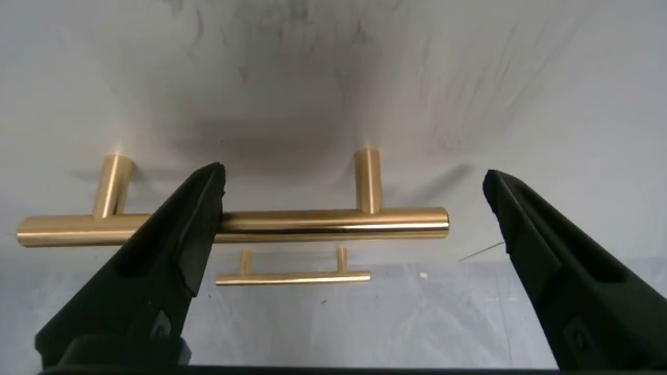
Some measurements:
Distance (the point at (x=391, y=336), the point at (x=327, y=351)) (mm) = 97
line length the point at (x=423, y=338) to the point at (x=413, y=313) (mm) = 38
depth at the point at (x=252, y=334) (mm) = 507
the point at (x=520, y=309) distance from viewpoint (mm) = 516
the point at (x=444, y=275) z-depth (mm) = 533
